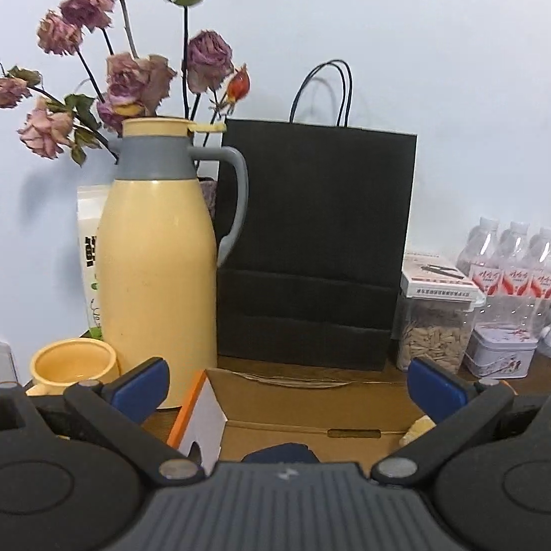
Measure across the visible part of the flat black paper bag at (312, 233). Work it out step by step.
Physical span ≈ 32.8 cm
Endpoints: (302, 364), (321, 125)
Apparent span = √((321 − 302)² + (364 − 125)²) = 240 px
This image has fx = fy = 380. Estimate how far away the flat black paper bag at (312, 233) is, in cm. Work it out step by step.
Depth = focal length × physical span ÷ apparent span = 380 × 32.8 ÷ 240 = 51.9 cm
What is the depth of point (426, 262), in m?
0.529
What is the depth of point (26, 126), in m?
0.339
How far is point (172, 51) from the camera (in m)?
0.527
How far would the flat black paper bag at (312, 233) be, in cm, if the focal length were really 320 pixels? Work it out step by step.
Depth = focal length × physical span ÷ apparent span = 320 × 32.8 ÷ 240 = 43.7 cm
